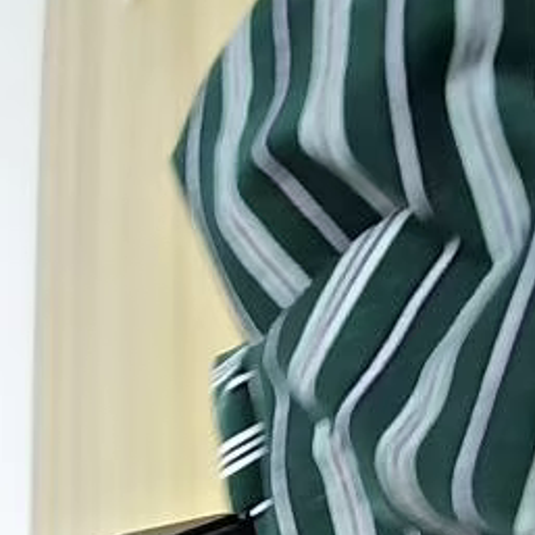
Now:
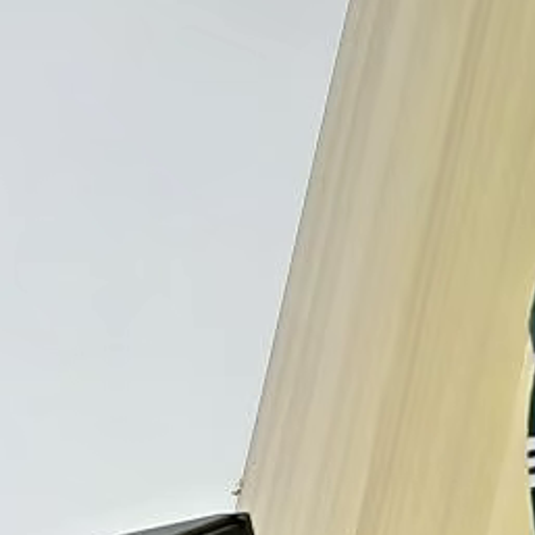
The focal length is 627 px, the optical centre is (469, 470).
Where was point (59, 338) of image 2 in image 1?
out of view
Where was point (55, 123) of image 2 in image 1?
out of view
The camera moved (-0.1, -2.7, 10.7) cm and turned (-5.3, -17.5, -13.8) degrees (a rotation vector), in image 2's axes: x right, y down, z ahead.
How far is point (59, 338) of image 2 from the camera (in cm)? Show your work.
In image 1: out of view, so can't triangulate
Depth by eye ≈ 60.5 cm
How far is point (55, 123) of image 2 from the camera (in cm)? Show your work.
In image 1: out of view, so can't triangulate
Depth by eye ≈ 57.9 cm
